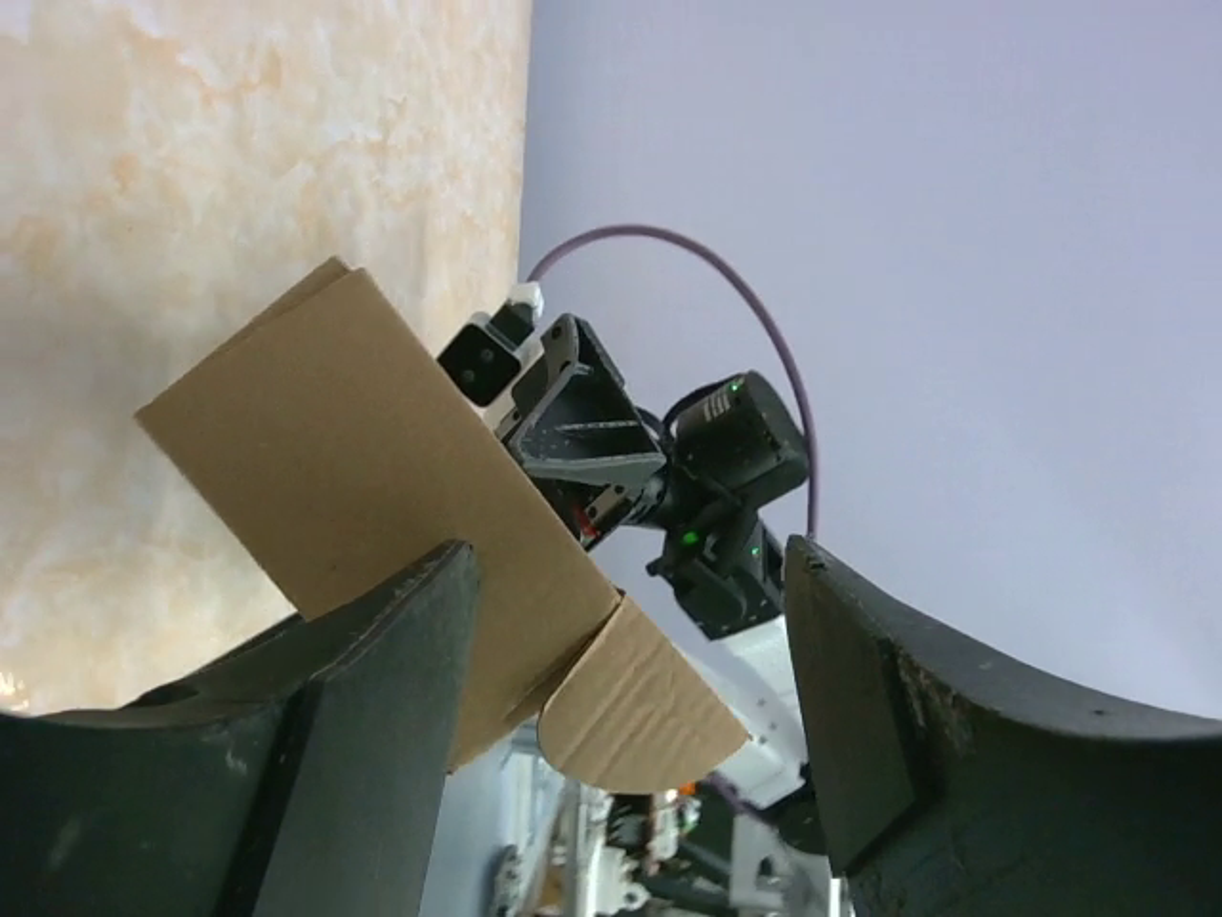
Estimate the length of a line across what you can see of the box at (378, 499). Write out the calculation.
Physical size ≈ 12.5 cm
Edges: (239, 331), (620, 791)
Apparent size = √((620 − 239)² + (791 − 331)²) = 597 px
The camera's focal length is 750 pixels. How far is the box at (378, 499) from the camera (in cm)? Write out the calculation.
Depth = focal length × physical size / apparent size = 750 × 12.5 / 597 = 15.7 cm
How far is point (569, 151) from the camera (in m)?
0.798
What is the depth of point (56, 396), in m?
0.252
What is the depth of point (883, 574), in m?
0.794
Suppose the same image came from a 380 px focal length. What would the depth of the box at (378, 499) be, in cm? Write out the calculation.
Depth = focal length × physical size / apparent size = 380 × 12.5 / 597 = 8.0 cm
